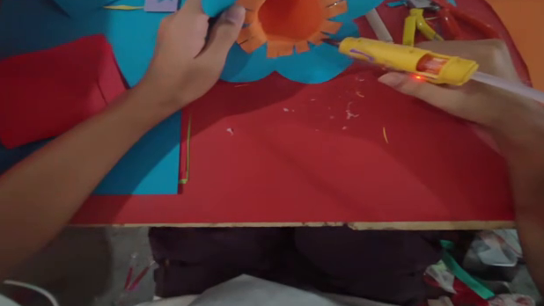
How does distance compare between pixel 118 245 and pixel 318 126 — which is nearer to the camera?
pixel 318 126

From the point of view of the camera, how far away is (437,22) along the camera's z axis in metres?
0.298

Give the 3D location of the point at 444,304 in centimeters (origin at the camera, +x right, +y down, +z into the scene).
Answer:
(53.9, 62.1, 99.2)

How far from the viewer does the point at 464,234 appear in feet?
2.320

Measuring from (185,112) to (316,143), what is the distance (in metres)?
0.143

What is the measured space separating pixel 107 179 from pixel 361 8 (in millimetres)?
313

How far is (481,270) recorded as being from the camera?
71.9 cm

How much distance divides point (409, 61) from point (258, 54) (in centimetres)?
12.9

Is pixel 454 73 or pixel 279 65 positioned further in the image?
pixel 279 65

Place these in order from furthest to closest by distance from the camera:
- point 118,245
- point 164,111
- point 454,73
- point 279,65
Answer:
point 118,245 > point 279,65 > point 164,111 > point 454,73

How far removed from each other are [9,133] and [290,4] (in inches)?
12.89

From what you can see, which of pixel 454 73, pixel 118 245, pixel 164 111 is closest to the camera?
pixel 454 73

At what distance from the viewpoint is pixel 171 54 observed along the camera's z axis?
0.203 metres

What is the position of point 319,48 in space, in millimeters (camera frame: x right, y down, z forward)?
(47, -135, 257)

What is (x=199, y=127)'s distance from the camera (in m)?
0.285

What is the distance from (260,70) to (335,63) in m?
0.078

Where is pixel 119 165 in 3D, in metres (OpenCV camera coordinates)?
(-0.152, 0.015, 0.277)

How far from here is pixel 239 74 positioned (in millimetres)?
273

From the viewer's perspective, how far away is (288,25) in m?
0.256

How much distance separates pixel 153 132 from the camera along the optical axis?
0.929 feet

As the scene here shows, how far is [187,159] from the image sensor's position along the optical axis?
0.932 feet

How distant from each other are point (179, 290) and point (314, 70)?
0.418 meters
